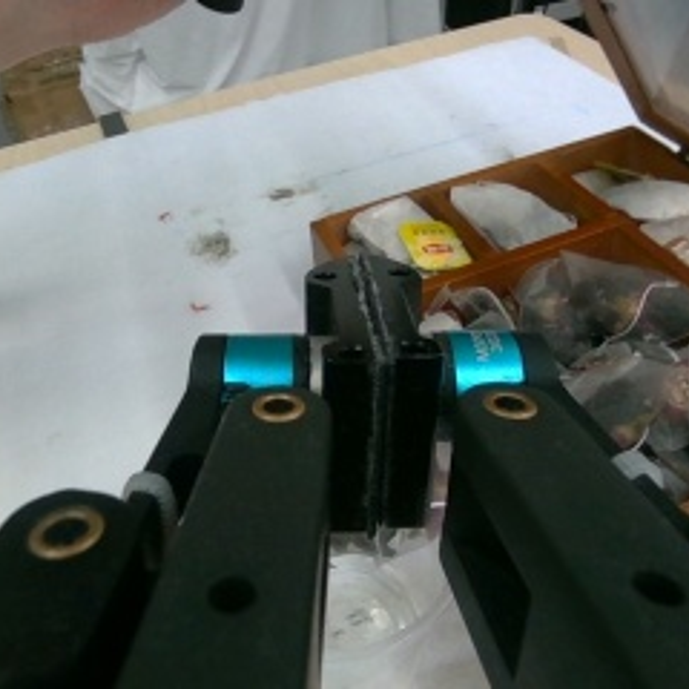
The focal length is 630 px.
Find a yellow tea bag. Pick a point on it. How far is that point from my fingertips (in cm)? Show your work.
Where the fingertips would meet: at (356, 380), depth ~ 11.2 cm
Yellow tea bag: at (432, 242), depth ~ 28.7 cm
Ahead = object depth - fingertip depth = 28.7 - 11.2 = 17.5 cm
Right of the fingertips ~ 4.9 cm
Down from the fingertips ~ -5.3 cm
Total distance = sqrt(ahead**2 + right**2 + down**2) = sqrt(17.5**2 + 4.9**2 + (-5.3)**2) = 18.9 cm
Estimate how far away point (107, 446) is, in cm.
29.0
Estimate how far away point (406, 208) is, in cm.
30.4
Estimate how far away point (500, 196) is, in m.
0.305
